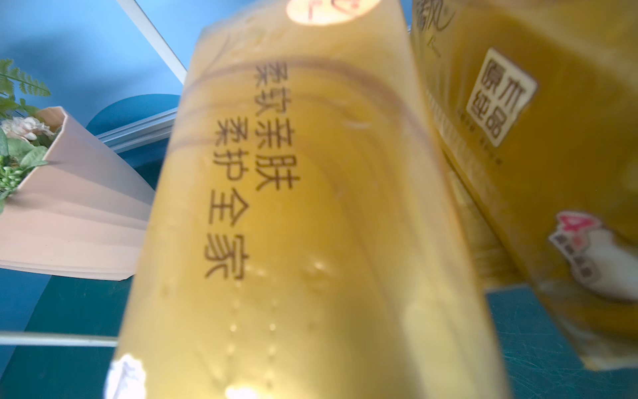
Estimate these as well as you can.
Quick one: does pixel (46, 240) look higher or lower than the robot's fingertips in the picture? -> higher
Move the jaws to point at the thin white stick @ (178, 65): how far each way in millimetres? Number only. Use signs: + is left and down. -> [+115, -105]
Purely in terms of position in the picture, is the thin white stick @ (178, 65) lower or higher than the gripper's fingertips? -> higher
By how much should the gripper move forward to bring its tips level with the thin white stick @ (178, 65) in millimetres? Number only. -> 155
